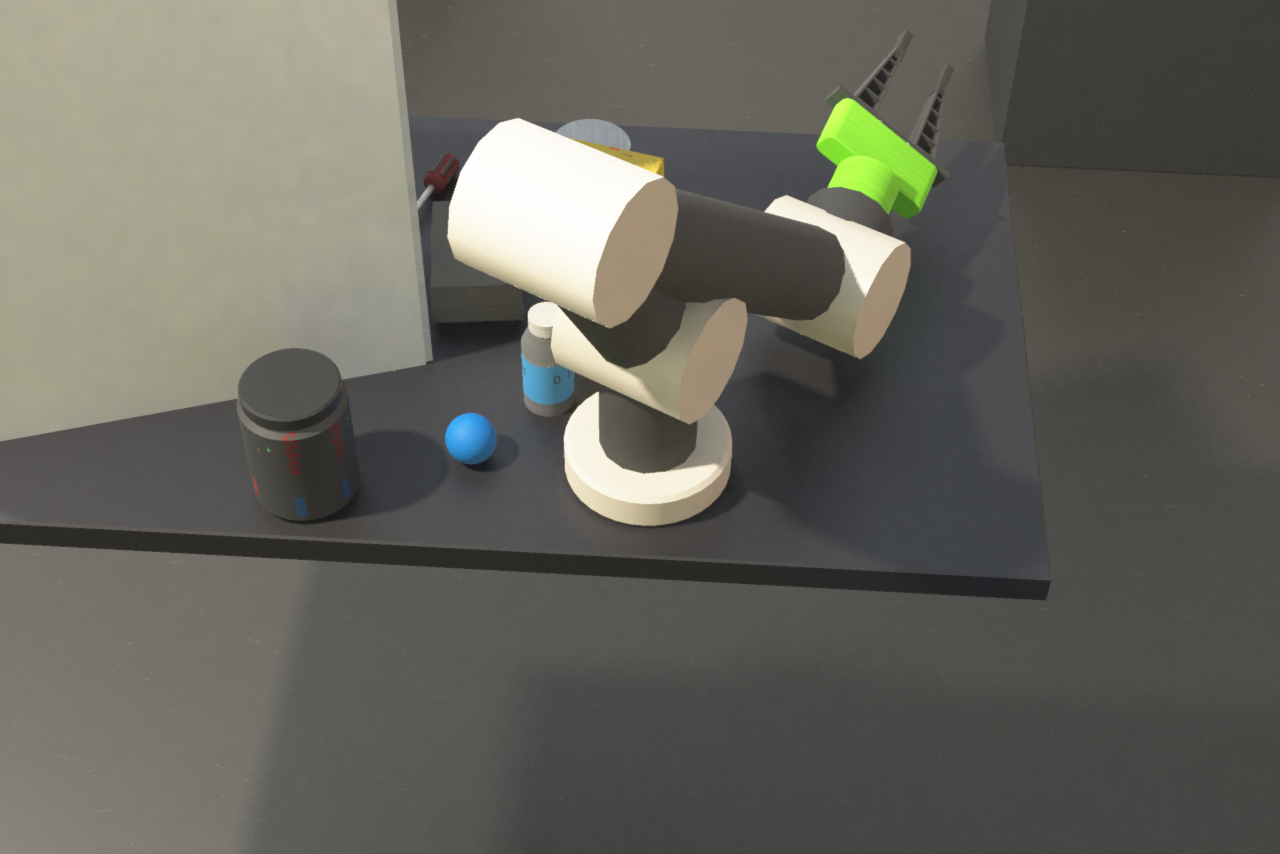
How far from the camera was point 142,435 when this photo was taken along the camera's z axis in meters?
1.614

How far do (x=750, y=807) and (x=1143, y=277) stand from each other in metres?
1.186

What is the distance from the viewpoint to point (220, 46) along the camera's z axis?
4.553ft

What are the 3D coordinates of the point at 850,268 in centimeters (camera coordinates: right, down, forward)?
(17.5, -13.2, 157.7)

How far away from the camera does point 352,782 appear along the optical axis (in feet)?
7.815

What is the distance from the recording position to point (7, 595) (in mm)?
2580

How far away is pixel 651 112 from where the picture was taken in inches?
130.53

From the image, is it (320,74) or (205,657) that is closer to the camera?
(320,74)

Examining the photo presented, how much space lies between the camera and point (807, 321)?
5.265 ft

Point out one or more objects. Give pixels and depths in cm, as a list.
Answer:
- screwdriver [439,176]: 182.0 cm
- jar [298,434]: 147.3 cm

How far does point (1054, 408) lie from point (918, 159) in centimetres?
118.7

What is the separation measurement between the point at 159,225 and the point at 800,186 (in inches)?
25.42

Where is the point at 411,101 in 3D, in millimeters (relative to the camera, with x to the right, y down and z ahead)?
(-401, -572, 3332)

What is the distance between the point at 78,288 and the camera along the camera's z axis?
4.964 ft

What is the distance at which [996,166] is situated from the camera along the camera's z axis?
186.8cm

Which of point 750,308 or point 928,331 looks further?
point 928,331

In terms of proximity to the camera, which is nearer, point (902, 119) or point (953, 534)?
point (953, 534)

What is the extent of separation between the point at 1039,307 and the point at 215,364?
1.699 metres
